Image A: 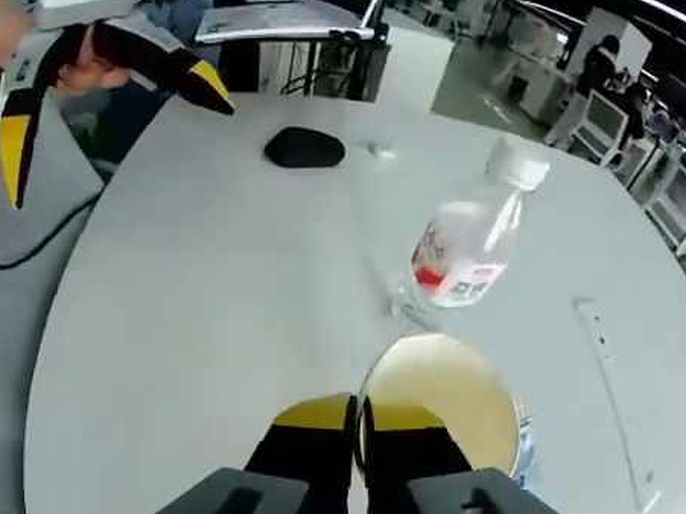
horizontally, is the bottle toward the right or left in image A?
right
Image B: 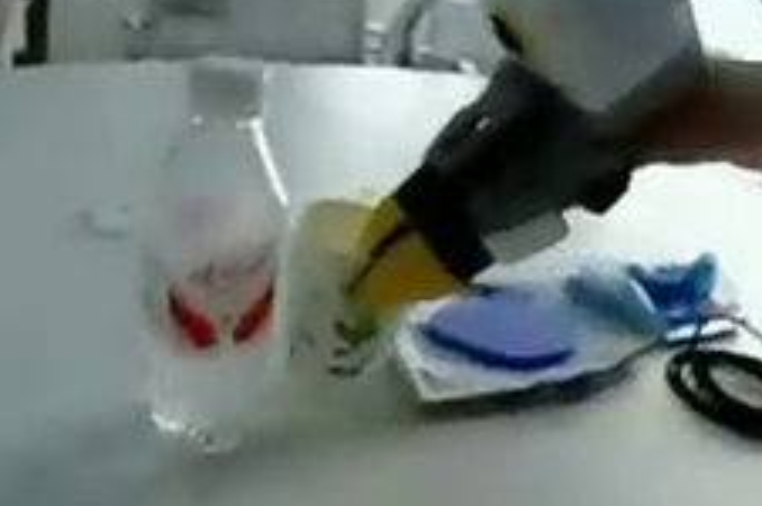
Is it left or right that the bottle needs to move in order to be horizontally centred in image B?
right
